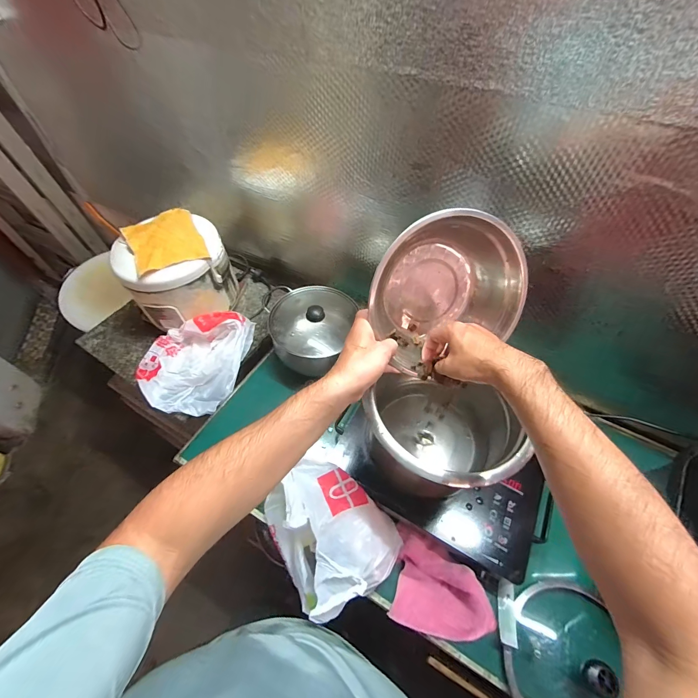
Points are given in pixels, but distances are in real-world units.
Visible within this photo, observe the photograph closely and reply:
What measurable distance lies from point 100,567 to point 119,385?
0.94 metres

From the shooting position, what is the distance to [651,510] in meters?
0.24

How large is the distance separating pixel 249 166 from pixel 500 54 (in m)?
0.60

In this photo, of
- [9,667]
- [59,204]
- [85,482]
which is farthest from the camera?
[85,482]

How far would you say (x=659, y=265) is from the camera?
1.756 ft

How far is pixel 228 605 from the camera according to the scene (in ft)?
3.97

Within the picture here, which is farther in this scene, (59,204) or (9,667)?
(59,204)

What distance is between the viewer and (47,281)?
6.348 ft

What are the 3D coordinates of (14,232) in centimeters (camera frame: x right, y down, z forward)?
(-178.9, -62.5, 175.8)

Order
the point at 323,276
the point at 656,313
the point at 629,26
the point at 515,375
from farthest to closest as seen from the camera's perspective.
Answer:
the point at 323,276 > the point at 656,313 > the point at 629,26 > the point at 515,375

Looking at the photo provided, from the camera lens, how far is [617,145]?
453 mm

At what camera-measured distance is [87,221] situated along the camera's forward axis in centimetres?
151.0

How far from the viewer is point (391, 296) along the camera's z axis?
513mm

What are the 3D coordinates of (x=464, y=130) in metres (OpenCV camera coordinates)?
(0.188, -0.354, 0.533)

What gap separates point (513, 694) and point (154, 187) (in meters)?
2.17

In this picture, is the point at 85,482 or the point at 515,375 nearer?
the point at 515,375

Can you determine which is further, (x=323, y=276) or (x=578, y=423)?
(x=323, y=276)

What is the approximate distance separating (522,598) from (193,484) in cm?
62.6

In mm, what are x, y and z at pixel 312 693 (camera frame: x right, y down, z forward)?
(-34, 317, 303)

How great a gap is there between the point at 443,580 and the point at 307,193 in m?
0.86

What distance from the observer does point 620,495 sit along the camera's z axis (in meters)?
0.25

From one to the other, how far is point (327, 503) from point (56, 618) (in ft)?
1.35

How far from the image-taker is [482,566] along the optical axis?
58.0 cm
